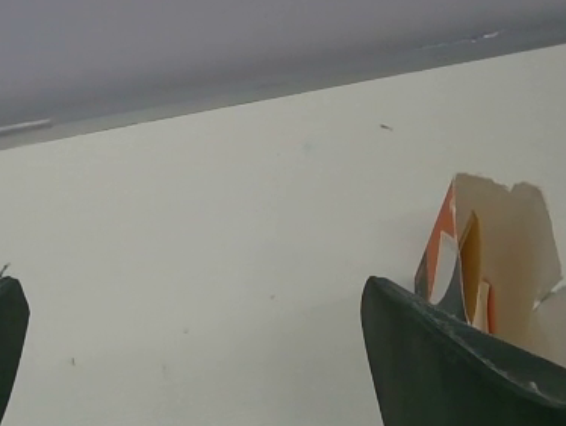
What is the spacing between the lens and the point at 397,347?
0.399 feet

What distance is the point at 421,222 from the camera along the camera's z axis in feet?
1.783

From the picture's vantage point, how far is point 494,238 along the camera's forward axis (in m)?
0.399

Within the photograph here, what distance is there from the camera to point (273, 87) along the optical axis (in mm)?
647

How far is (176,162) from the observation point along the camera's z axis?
570mm

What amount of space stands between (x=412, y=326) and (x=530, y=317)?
11.35 inches

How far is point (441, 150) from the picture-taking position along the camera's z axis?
0.596m

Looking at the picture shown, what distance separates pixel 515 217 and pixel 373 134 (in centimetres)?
23.2

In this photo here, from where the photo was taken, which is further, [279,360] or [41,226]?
[41,226]

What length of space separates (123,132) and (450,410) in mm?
541

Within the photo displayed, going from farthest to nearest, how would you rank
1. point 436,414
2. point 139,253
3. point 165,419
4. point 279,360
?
point 139,253
point 279,360
point 165,419
point 436,414

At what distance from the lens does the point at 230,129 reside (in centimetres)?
60.0

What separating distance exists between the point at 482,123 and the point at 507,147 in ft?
0.123

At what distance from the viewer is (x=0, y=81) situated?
553 millimetres

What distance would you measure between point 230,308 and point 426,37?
395 millimetres

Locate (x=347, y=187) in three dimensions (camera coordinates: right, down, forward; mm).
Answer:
(58, -24, 564)

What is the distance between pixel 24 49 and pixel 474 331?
0.538 m

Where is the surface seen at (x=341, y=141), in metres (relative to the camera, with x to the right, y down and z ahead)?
(0.056, -0.070, 0.597)

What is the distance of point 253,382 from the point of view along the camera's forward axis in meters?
0.444

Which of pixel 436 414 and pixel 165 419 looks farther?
pixel 165 419

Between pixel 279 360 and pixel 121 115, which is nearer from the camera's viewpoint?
pixel 279 360

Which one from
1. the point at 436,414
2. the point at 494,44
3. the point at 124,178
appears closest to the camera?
the point at 436,414

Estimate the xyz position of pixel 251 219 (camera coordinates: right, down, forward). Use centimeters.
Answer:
(-2.9, 0.6, 53.5)
